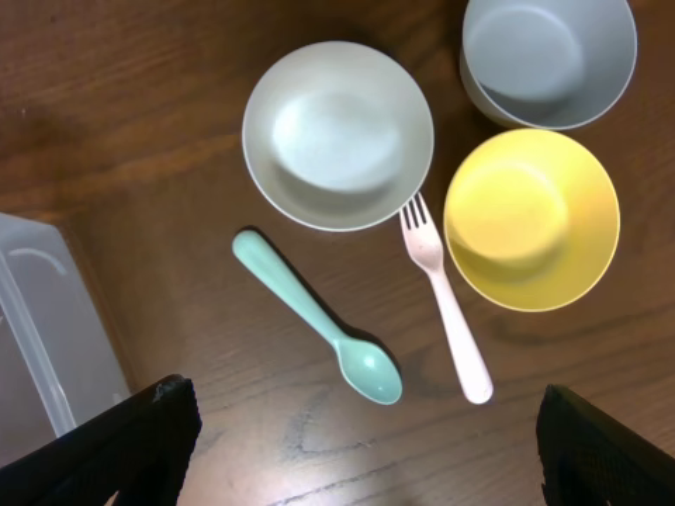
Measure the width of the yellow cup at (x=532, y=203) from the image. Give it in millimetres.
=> Maybe 118 millimetres.
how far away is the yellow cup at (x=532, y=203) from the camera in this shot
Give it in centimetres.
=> Maybe 33.8 centimetres.
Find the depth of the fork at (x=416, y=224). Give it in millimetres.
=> The fork at (x=416, y=224) sits about 333 millimetres away.
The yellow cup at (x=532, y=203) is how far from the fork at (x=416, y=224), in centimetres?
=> Roughly 8.8 centimetres in a straight line.
